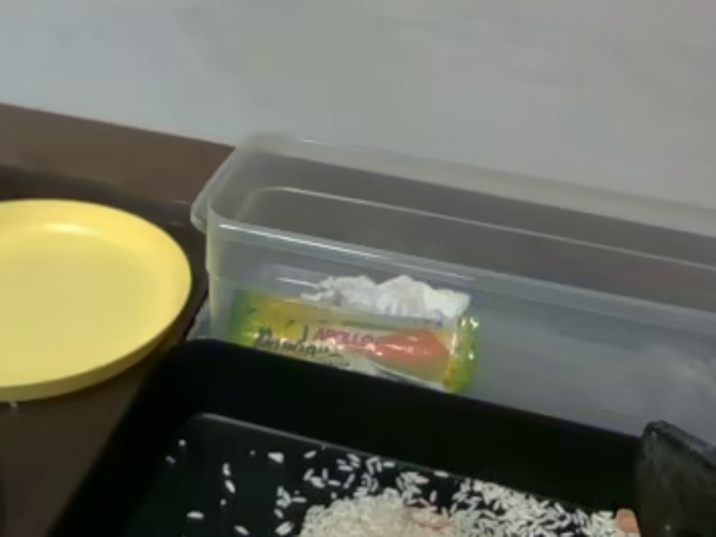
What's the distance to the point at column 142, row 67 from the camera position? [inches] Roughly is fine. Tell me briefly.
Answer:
The distance from the camera to the point at column 142, row 67 is 23 inches.
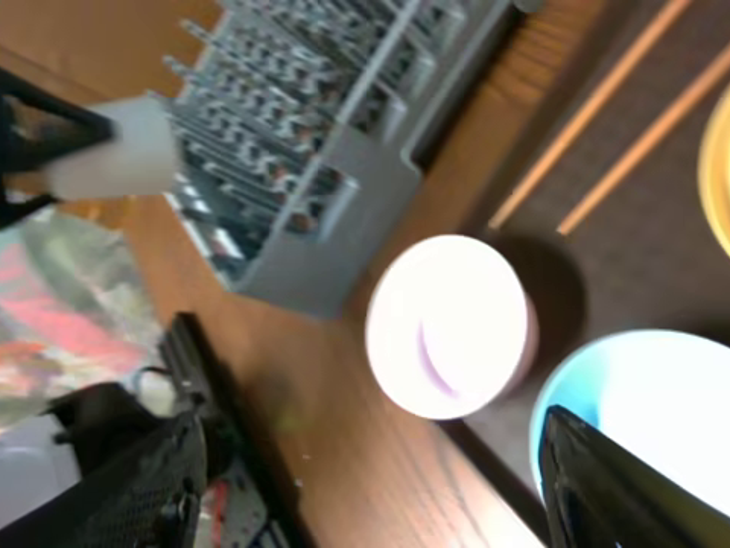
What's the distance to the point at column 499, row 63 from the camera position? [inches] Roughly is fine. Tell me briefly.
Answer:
The distance from the camera to the point at column 499, row 63 is 16 inches.
